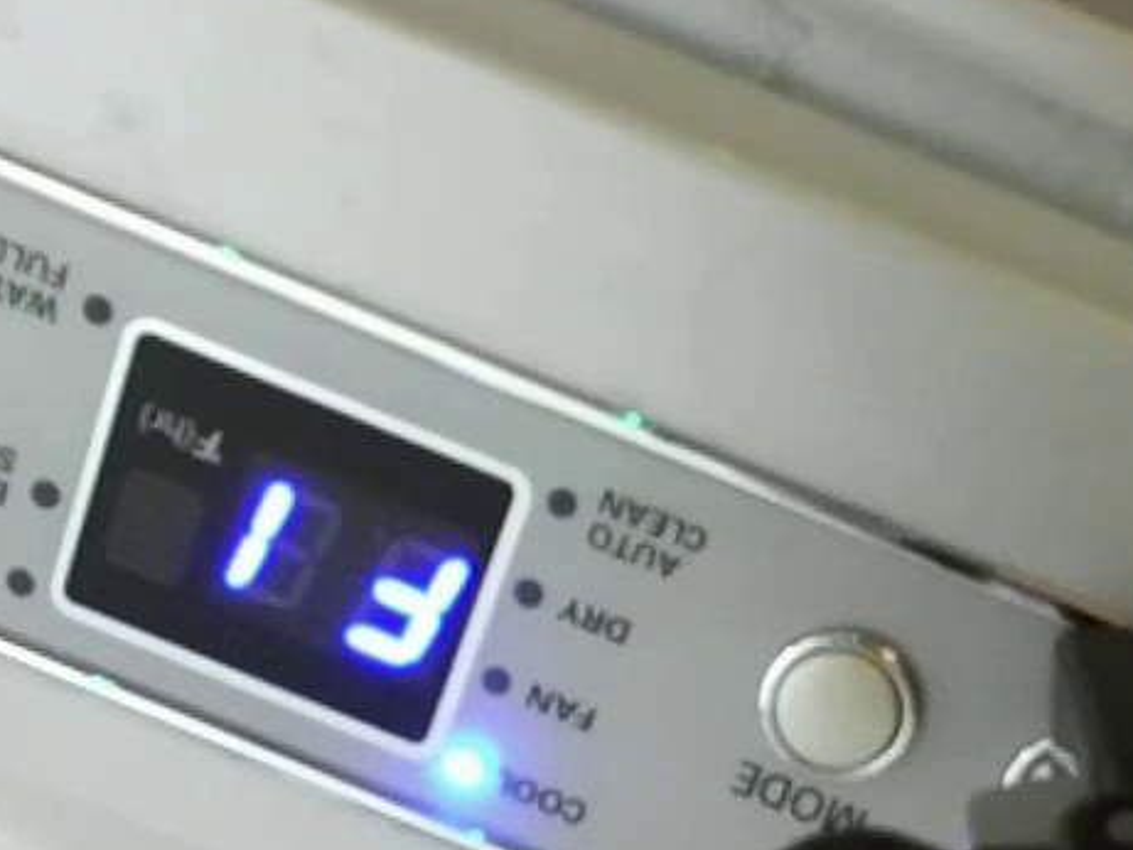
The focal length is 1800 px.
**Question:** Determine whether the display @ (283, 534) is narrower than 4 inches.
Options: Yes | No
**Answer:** Yes

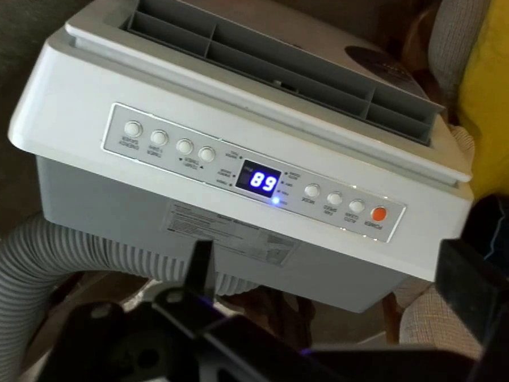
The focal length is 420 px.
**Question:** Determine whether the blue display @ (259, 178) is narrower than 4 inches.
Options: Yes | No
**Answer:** Yes

